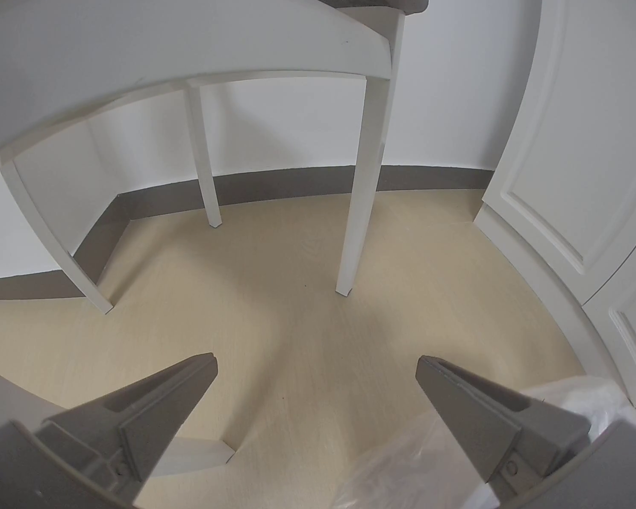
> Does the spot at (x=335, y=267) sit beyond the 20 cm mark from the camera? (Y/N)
Y
